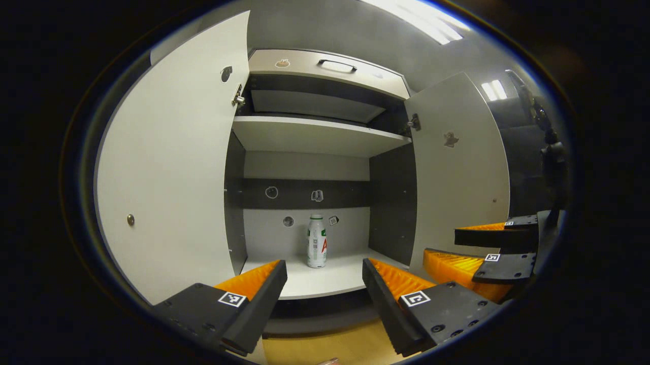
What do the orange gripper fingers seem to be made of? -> They seem to be made of a flexible, ribbed plastic or rubber.
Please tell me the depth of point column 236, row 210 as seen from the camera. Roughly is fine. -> Its depth is about 41 cm.
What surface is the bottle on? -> A white cabinet shelf
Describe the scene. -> A wide fisheye view shows a cabinet with white doors standing open and dark grey side panels inside. A single white bottle with green and red markings stands on the lower shelf. Black and orange gripper fingers with square printed markers reach in from the bottom, and another similar gripper is visible at the right.
